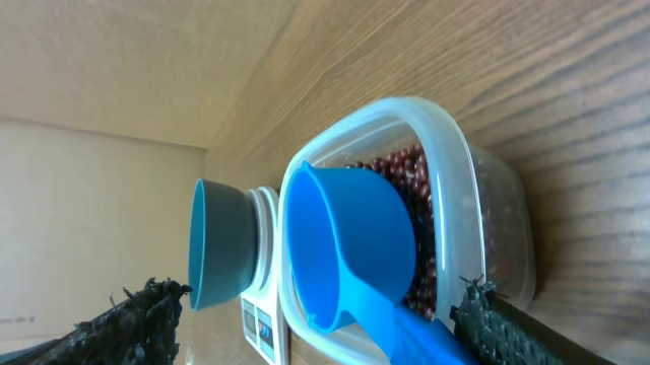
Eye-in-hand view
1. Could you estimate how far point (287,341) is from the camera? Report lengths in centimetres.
38.7 centimetres
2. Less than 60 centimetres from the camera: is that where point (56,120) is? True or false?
false
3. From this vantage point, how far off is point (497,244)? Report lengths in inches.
5.0 inches
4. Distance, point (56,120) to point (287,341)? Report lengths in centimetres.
93.3 centimetres
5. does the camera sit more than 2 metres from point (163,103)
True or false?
false
